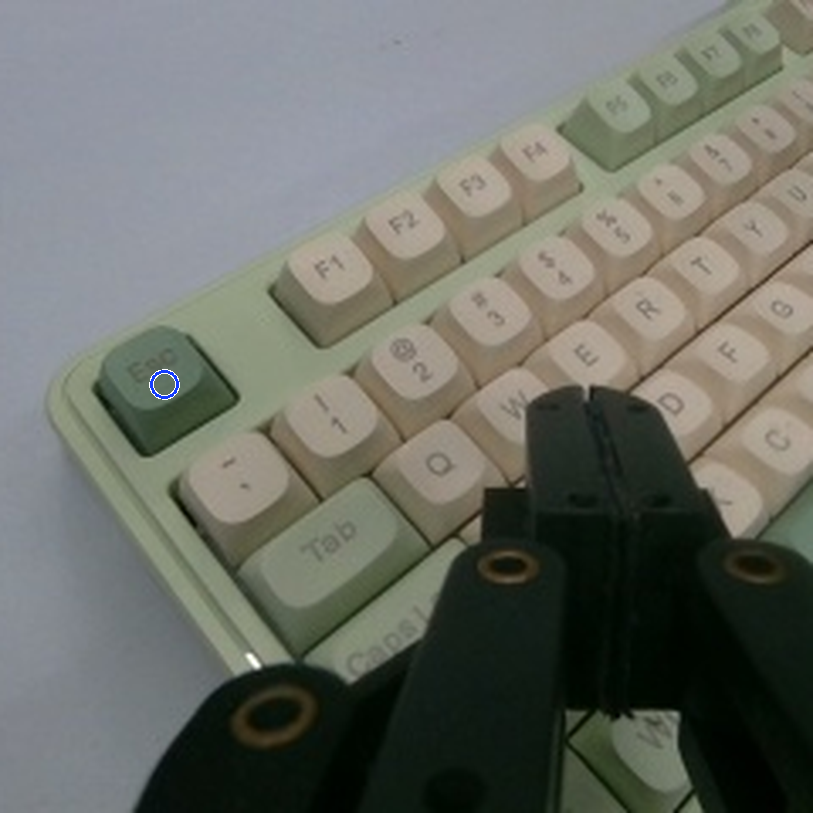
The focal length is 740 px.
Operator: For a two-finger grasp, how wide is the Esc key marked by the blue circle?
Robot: 0.020 meters wide.
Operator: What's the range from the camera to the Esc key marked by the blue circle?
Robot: That's 0.129 meters.
